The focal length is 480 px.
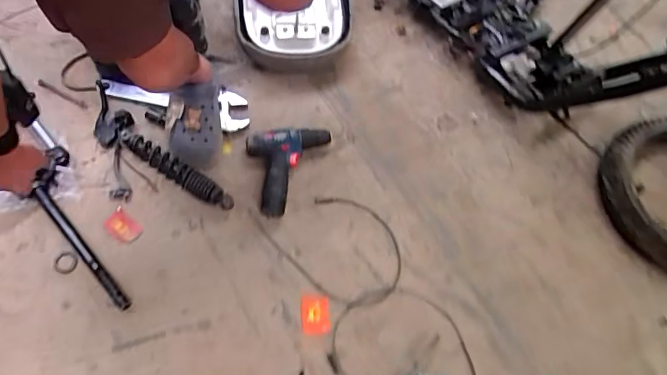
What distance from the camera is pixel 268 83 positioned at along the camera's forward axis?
1088 millimetres

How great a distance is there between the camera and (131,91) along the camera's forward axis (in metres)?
1.033

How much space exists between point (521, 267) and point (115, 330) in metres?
0.767

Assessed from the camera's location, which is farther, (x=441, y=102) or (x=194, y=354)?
(x=441, y=102)

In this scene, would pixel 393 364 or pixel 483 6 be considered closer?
pixel 393 364

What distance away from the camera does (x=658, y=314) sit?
94.5cm

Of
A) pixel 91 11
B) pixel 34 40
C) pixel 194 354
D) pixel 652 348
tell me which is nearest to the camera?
pixel 91 11

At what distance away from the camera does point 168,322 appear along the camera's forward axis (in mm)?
835

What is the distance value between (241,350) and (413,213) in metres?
0.430

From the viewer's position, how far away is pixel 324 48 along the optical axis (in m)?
1.096

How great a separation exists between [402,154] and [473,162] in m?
0.146

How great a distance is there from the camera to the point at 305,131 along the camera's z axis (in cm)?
99.5

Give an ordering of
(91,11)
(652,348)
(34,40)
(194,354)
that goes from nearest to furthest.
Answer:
(91,11) → (194,354) → (652,348) → (34,40)

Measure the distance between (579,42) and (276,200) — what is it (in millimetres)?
818

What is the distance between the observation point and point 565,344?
904mm

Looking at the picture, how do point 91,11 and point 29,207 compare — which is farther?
point 29,207

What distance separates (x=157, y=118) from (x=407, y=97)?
55.8 cm

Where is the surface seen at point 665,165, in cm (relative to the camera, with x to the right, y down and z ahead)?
(68.0, -4.3, 109.5)

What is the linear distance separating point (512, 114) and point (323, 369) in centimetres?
69.5

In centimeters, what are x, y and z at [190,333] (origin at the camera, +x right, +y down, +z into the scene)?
(-26.0, 26.5, 83.3)

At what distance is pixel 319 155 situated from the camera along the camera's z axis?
1016 mm

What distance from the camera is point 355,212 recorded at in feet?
3.227

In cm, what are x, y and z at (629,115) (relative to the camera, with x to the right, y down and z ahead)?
(61.9, -15.1, 111.3)
